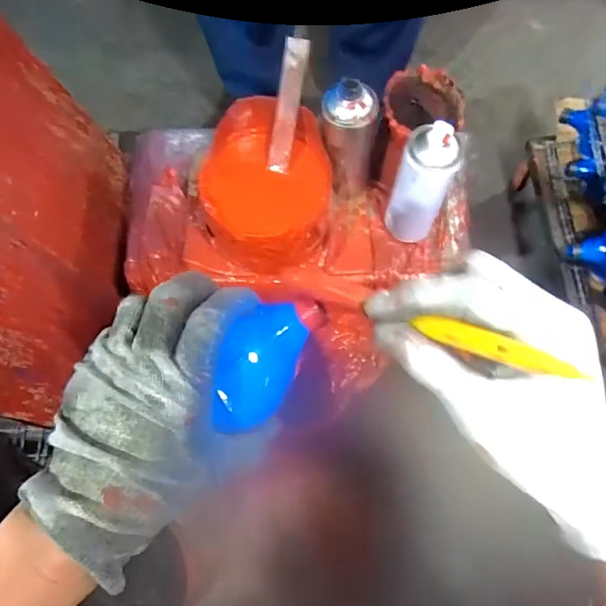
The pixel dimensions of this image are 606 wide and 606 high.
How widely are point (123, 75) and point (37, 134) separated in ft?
1.983

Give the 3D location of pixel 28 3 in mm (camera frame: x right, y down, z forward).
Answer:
(-605, -660, 1094)

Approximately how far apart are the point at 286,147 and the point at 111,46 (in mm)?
772

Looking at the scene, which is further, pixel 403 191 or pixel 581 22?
pixel 581 22

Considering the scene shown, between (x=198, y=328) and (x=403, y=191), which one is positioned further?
(x=403, y=191)

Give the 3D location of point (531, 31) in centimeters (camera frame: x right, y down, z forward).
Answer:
(53.1, -63.1, 115.6)

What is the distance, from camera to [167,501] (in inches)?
10.45

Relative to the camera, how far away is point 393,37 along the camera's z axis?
2.897ft

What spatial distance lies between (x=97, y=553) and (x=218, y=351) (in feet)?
0.374

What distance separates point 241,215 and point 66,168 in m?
0.309

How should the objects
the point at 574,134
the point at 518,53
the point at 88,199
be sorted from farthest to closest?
the point at 518,53 → the point at 574,134 → the point at 88,199

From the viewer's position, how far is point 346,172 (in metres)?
0.656

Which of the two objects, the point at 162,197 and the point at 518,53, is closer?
the point at 162,197

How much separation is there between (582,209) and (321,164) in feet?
1.596

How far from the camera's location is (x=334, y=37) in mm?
918

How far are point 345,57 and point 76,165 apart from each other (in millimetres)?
511

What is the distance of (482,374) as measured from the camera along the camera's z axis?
234 millimetres

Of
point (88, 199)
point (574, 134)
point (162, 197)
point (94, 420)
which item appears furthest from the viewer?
point (574, 134)

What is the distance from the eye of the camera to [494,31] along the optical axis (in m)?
1.148

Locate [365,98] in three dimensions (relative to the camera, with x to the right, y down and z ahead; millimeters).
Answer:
(69, -226, 551)

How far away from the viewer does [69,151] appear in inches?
28.43

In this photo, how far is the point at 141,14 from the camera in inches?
44.00

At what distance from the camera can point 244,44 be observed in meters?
0.882
